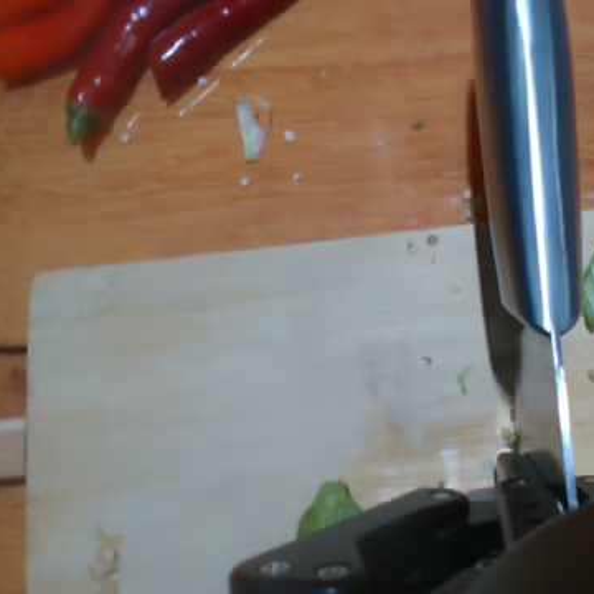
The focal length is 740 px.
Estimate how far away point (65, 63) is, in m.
0.292
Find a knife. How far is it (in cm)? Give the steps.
Location: (525, 88)
Opposite edges: (496, 256), (580, 251)
Size in the image = √((580 − 496)² + (256 − 251)²) = 84 px
Physical size ≈ 1.9 cm
Distance from the camera = focal length × physical size / size in the image = 740 × 1.9 / 84 = 16.7 cm
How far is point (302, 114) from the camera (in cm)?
28.2
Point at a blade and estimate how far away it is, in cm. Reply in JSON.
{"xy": [543, 405], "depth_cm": 17.3}
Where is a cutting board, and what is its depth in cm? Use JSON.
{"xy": [249, 373], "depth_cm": 24.4}
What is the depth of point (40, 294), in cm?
25.4
